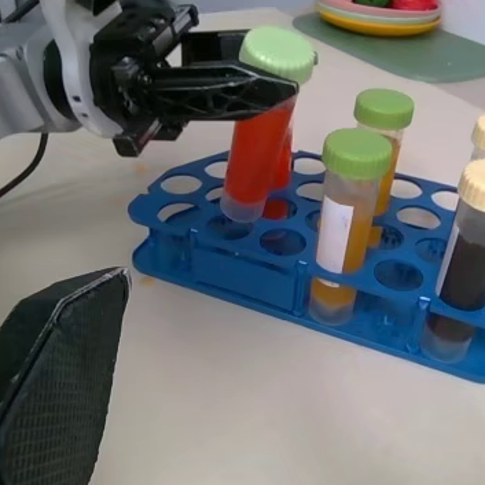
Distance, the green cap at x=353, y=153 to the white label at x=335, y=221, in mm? The distance is about 38 mm.
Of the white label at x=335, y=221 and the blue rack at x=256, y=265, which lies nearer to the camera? It looks like the white label is nearer.
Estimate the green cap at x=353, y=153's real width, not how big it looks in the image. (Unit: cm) Around 3.1 cm across.
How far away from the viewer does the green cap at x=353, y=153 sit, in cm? 24.9 cm or so.
